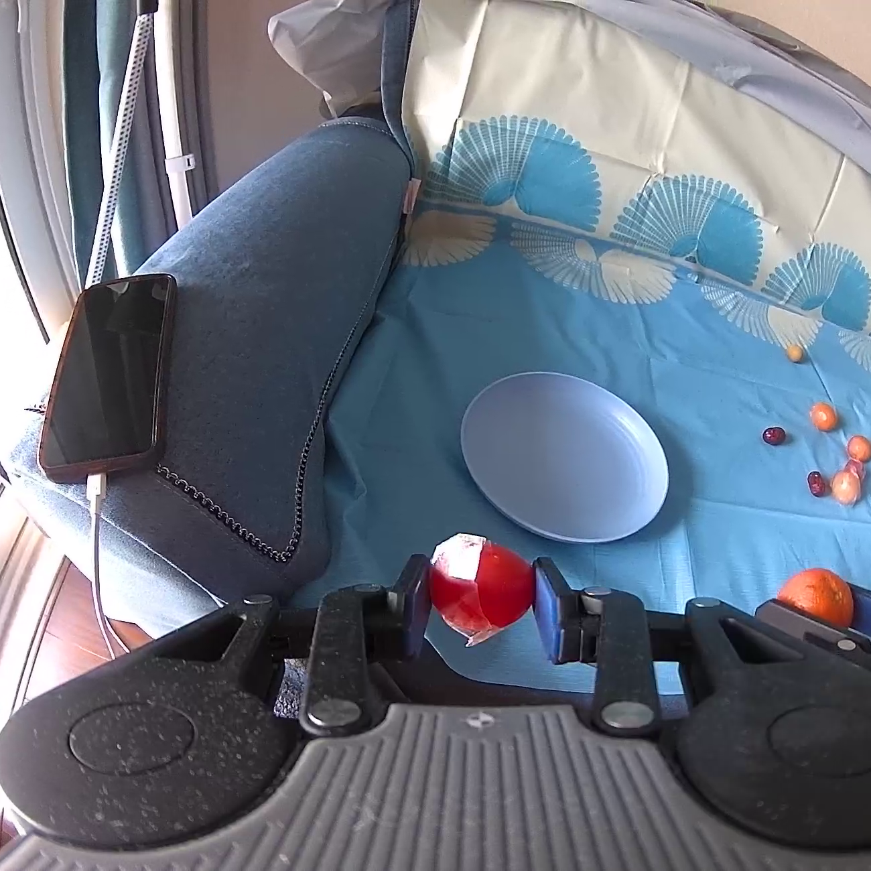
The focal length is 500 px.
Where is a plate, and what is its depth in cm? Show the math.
Position in the image: (564, 466)
Edge pixels: (474, 396), (652, 519)
Size in pixels = sqrt((652 - 474)**2 + (519 - 396)**2) = 216 px
Physical size ~ 19.9 cm
Depth = focal length * physical size / size in pixels = 500 * 19.9 / 216 = 46.1 cm
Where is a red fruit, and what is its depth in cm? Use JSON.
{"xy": [482, 590], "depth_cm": 13.1}
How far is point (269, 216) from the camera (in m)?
0.387
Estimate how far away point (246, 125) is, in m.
0.777
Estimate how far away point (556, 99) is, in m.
0.587
